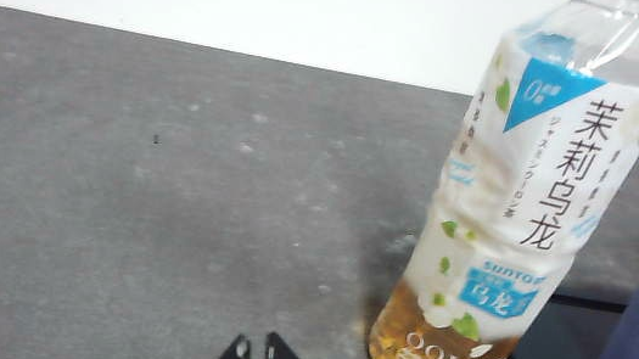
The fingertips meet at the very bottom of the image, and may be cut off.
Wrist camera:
Operator: Give the along-axis distance from the fingertip plane to the bottle seen at (545, 147). Report lengths in centimetres.
Robot: 9.5 cm
Operator: How far do I shift left or right to line up with the bottle seen at (545, 147) (centimetres)?
Robot: 10.4 cm right
Operator: Vertically, in the gripper's view, how far is the bottle seen at (545, 147) from the jaws' center line (centimetres)?
Robot: 2.4 cm up
